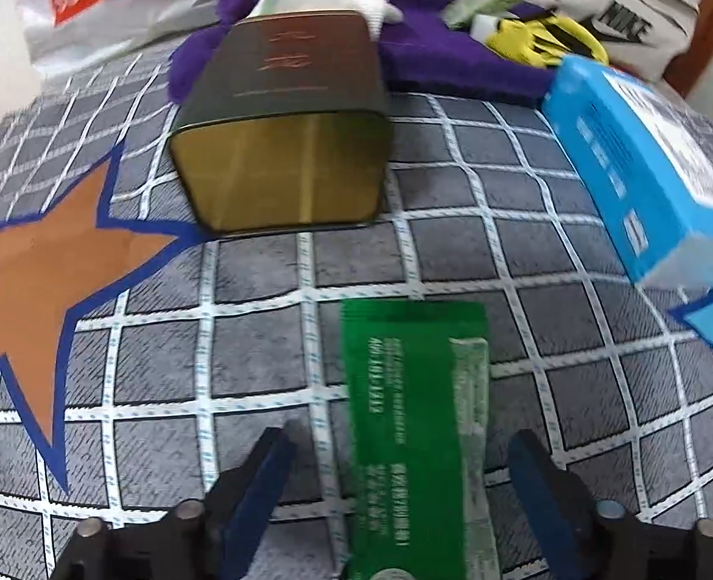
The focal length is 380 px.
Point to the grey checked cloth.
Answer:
(296, 281)

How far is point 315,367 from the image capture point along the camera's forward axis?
131 mm

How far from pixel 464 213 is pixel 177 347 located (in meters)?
0.14

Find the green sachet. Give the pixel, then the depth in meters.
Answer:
[422, 476], 0.112 meters

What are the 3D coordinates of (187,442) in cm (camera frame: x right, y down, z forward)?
(-6.1, 5.1, 11.4)

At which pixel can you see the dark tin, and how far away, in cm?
[284, 128], 11.6 cm

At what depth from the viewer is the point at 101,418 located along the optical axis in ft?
0.38

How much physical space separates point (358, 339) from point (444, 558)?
0.08 meters

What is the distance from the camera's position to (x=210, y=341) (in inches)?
5.30

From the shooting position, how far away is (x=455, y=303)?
0.476ft

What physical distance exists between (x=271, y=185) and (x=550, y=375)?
13.3cm

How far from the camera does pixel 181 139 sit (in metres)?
0.11

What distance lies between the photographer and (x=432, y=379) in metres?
0.13

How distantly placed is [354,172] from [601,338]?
0.424 ft

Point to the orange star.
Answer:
(50,287)

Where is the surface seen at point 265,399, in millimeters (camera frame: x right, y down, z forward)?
(-32, 37, 124)

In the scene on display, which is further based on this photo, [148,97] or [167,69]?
[167,69]

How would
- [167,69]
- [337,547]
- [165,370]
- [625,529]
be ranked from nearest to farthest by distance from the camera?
[625,529] < [337,547] < [165,370] < [167,69]

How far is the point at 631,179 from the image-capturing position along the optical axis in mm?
151

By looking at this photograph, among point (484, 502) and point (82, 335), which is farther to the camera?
point (82, 335)

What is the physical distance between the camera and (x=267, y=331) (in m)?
0.14
